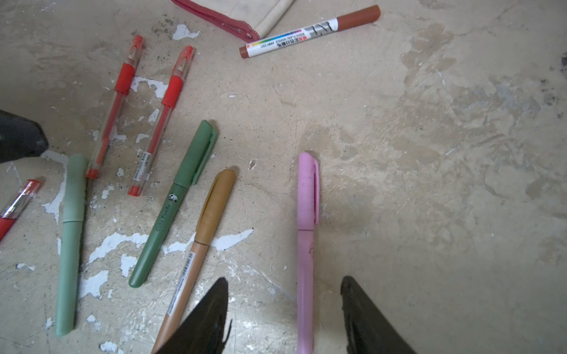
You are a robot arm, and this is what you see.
**Along the viewing direction, how far away is the table at <430, 153>?
A) 10.1 cm
B) 16.3 cm
C) 26.4 cm
D) 6.2 cm**
B

**Along the viewing direction, how far away is the mint pen at <70, 245>?
A) 16.1 cm
B) 4.3 cm
C) 8.4 cm**
A

**Along the viewing direction, how far away is the surface at <243, 80>?
A) 35.3 cm
B) 6.1 cm
C) 11.0 cm
D) 19.7 cm**
D

